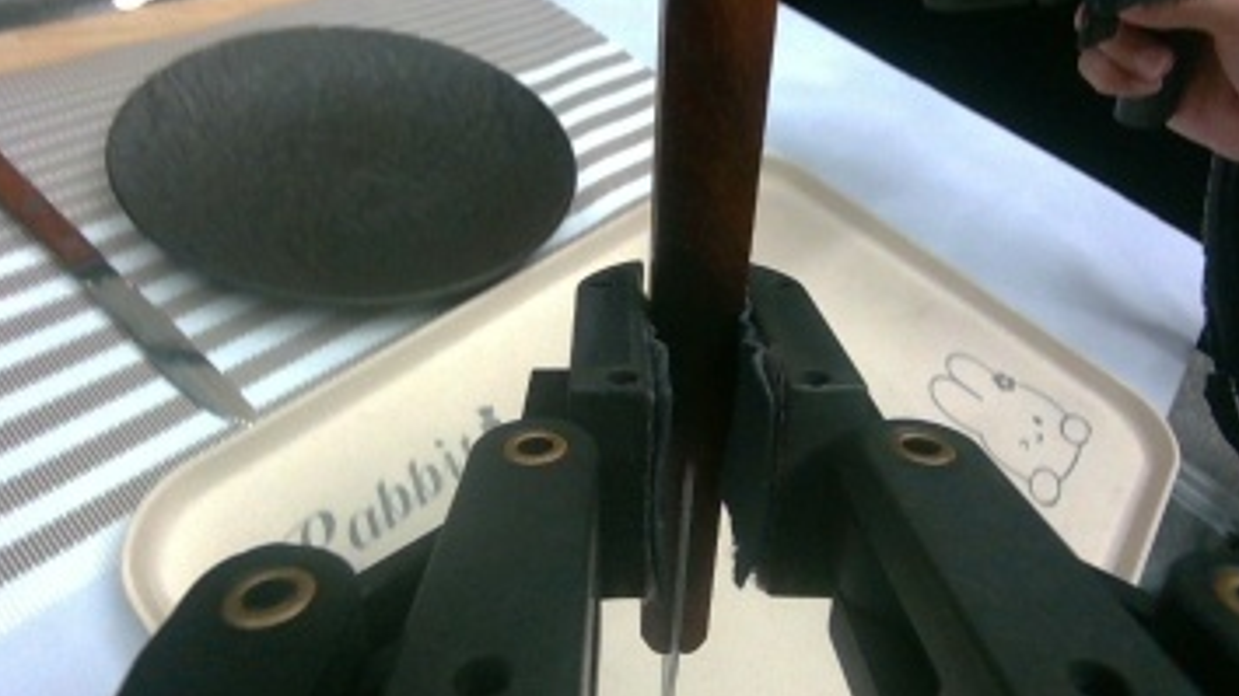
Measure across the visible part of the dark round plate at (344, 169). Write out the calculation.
Physical span ~ 20.5 cm
Opposite edges: (106, 167), (575, 167)
Apparent span = 575 - 106 = 469 px
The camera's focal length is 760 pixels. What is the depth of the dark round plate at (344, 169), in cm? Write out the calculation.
Depth = focal length * physical span / apparent span = 760 * 20.5 / 469 = 33.2 cm
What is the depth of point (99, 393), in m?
0.271
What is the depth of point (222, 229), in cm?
31.7
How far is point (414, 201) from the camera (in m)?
0.363
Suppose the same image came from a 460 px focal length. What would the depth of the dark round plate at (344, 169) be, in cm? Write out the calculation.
Depth = focal length * physical span / apparent span = 460 * 20.5 / 469 = 20.1 cm
